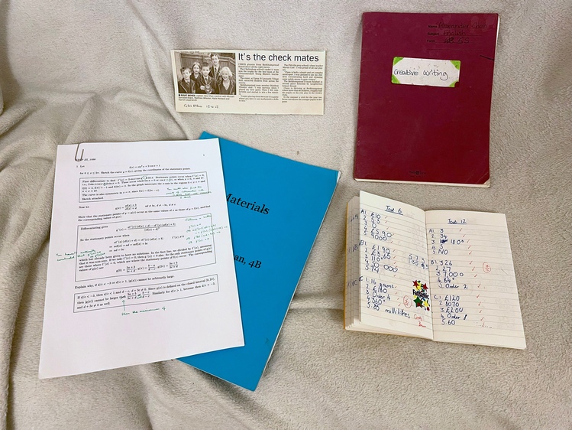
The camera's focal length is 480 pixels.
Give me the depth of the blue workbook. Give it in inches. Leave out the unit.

24.2

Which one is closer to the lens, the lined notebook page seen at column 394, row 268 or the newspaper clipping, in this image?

lined notebook page

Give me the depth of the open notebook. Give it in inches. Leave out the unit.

23.4

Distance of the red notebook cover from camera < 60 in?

Yep.

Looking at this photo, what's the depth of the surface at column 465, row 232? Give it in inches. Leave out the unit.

24.3

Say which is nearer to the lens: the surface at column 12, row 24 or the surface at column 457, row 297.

surface at column 457, row 297

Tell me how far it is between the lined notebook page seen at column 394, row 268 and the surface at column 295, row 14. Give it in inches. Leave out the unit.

14.5

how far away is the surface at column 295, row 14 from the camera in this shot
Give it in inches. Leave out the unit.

26.0

